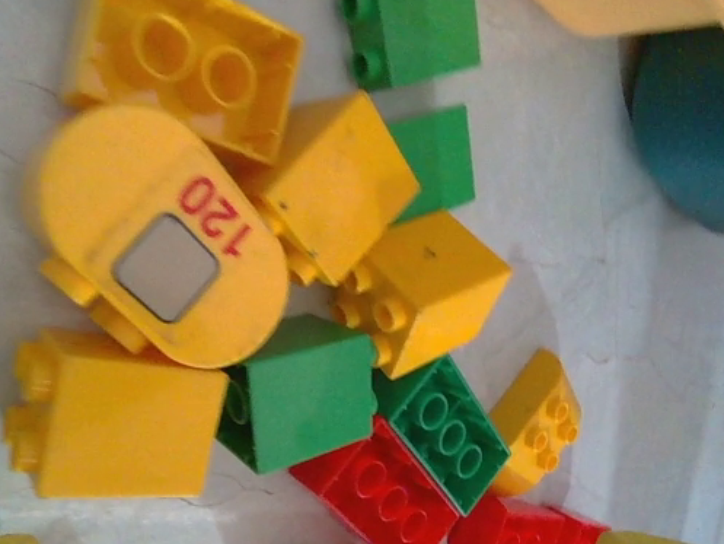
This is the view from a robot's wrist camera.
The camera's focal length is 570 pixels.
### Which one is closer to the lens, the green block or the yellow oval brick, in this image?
yellow oval brick

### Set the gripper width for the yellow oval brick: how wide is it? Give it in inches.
2.4

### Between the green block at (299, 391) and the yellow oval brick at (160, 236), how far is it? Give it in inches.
2.1

